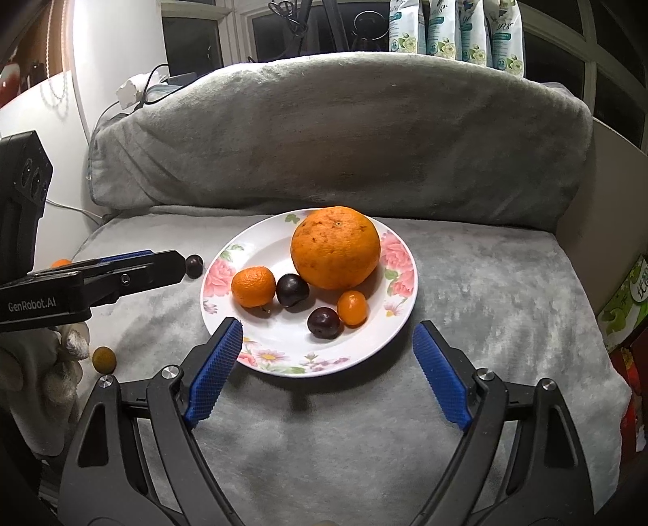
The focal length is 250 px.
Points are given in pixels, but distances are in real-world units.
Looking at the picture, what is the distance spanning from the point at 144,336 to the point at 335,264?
20.1 centimetres

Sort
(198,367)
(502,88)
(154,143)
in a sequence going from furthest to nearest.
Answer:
1. (154,143)
2. (502,88)
3. (198,367)

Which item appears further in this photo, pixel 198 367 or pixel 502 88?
pixel 502 88

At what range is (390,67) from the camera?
185 millimetres

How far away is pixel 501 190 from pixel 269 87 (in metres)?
0.284

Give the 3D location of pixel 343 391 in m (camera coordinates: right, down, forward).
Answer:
(0.012, 0.091, 0.149)

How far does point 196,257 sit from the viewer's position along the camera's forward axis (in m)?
0.249

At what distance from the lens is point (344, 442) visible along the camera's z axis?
0.121m

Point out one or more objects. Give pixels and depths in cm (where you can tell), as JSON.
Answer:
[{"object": "mandarin", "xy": [253, 286], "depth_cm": 18.6}, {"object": "yellow-brown fruit", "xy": [104, 358]}, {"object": "dark plum", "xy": [194, 265], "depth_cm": 24.2}, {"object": "white flowered plate", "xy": [283, 242], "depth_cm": 25.4}, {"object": "small kumquat", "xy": [353, 308], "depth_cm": 17.7}]

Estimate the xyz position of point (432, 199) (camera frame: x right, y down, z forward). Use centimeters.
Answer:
(12.3, -6.5, 26.5)

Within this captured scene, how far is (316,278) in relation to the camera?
0.611 feet

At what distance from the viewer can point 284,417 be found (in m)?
0.138

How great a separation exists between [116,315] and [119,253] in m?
0.144

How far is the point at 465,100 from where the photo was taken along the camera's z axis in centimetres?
18.5

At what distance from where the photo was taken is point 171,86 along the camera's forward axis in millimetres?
261

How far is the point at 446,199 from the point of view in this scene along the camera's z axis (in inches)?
10.25

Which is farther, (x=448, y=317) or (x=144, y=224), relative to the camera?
(x=144, y=224)

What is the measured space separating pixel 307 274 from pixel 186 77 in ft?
1.399
